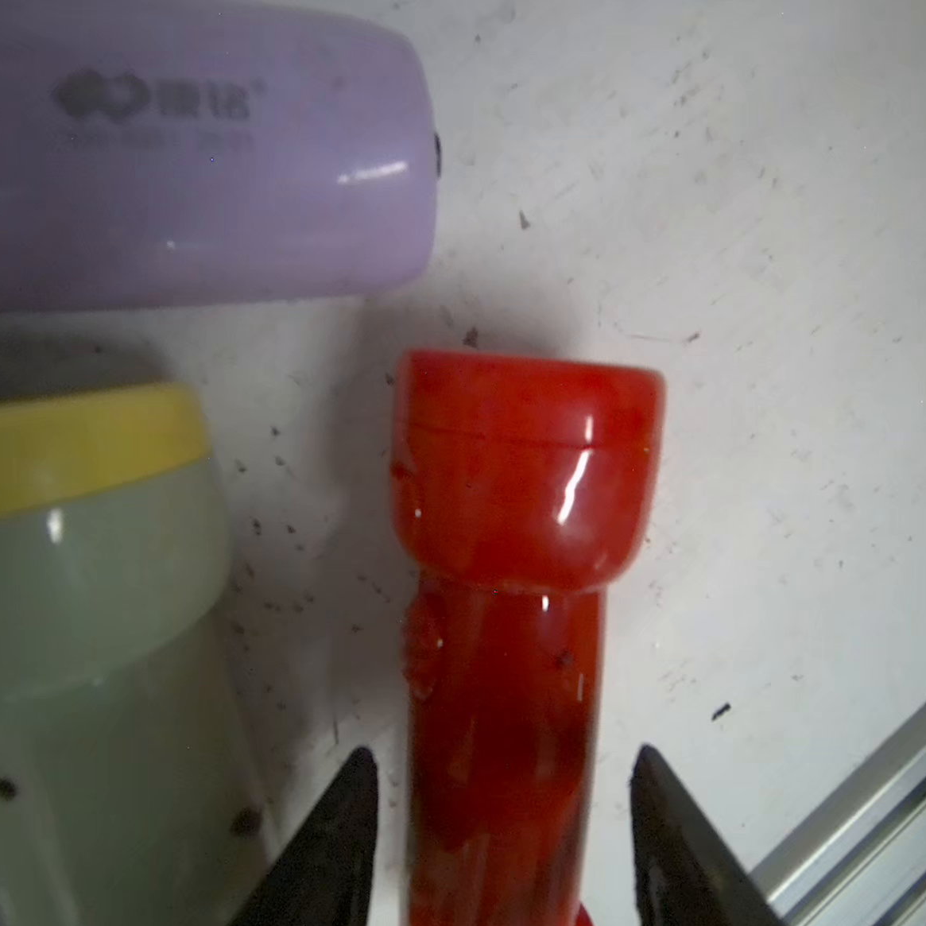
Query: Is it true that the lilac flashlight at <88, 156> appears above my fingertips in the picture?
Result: Yes.
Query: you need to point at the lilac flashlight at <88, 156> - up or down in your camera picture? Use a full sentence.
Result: For the jaws to point directly at the lilac flashlight at <88, 156>, the camera frame direction is up.
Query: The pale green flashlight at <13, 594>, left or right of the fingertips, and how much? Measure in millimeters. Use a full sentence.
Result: The lateral shift required before the jaws line up with the pale green flashlight at <13, 594> is 55mm to the left.
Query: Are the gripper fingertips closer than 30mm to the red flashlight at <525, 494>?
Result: no
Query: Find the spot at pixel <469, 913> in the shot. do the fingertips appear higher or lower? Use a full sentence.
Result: In the shot, the fingertips appear higher than the spot at pixel <469, 913>.
